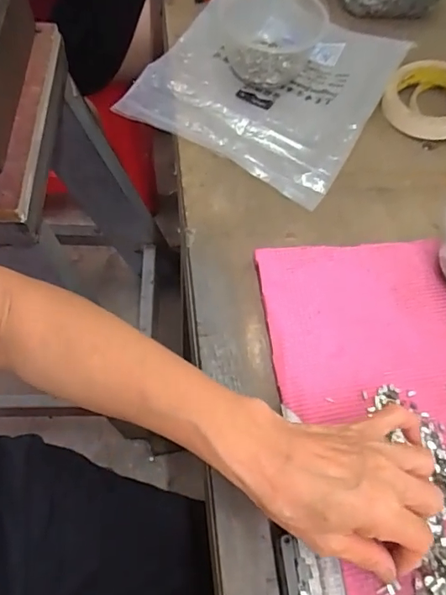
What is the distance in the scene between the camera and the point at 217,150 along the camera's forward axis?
497 millimetres

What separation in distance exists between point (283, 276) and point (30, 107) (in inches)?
14.15

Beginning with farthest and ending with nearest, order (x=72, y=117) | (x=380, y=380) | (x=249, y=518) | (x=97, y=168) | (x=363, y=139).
(x=97, y=168)
(x=72, y=117)
(x=363, y=139)
(x=380, y=380)
(x=249, y=518)

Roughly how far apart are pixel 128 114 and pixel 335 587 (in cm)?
45.7

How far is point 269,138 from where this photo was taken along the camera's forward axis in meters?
0.514

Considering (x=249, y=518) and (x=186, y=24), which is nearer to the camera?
(x=249, y=518)

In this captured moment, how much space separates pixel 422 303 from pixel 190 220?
220 mm

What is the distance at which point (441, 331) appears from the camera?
0.415m

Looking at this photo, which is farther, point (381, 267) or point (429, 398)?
point (381, 267)

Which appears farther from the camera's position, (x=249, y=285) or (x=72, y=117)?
(x=72, y=117)

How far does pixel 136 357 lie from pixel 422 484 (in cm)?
19.7

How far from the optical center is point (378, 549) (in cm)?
30.8

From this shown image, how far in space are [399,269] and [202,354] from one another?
0.626 ft

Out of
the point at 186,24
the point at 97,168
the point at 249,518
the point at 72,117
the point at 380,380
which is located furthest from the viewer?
the point at 97,168

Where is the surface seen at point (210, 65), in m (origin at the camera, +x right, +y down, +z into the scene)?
(-0.014, -0.260, 0.556)

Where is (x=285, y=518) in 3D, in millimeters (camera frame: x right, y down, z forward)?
(36, 129, 289)

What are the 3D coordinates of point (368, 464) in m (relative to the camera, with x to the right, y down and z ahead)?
(0.086, 0.099, 0.294)

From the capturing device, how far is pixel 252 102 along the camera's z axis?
535 mm

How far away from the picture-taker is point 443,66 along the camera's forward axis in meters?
0.546

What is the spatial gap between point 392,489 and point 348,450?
0.103 feet

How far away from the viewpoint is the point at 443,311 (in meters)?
0.425

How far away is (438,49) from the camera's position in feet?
2.094

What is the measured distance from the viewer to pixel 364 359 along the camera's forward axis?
39.7cm
